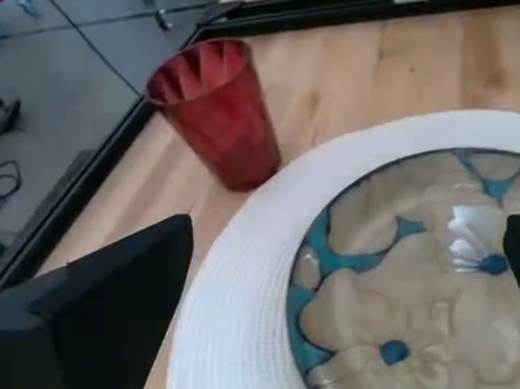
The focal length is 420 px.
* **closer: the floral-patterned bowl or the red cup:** The floral-patterned bowl.
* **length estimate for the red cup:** 13 centimeters.
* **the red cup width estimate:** 8 centimeters.
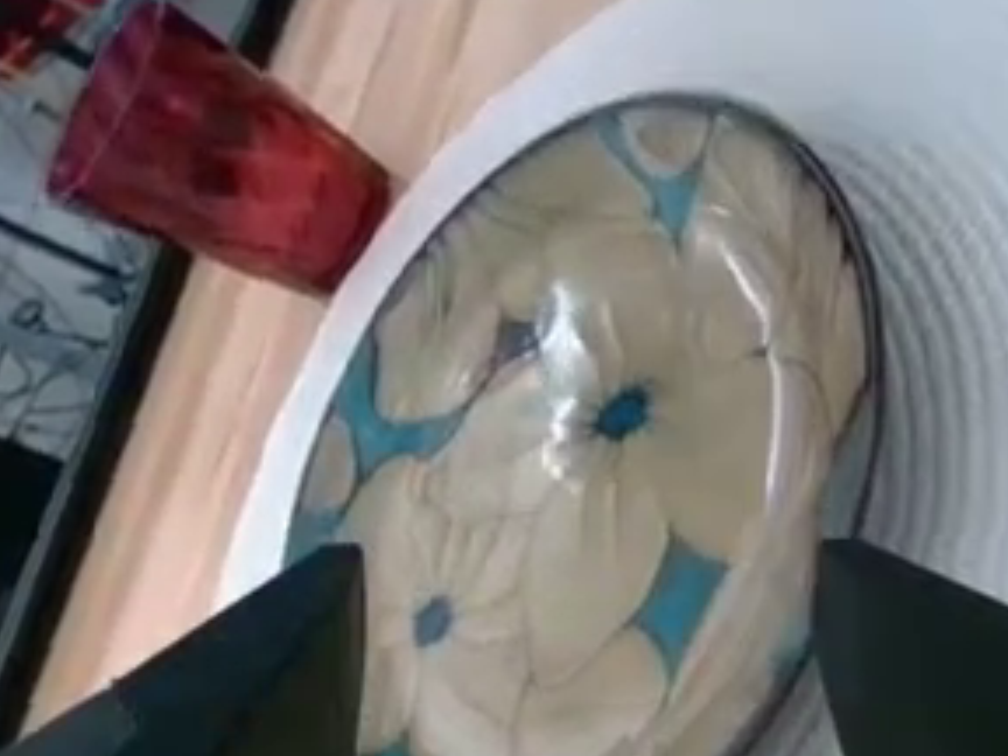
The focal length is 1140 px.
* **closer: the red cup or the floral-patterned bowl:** The floral-patterned bowl.
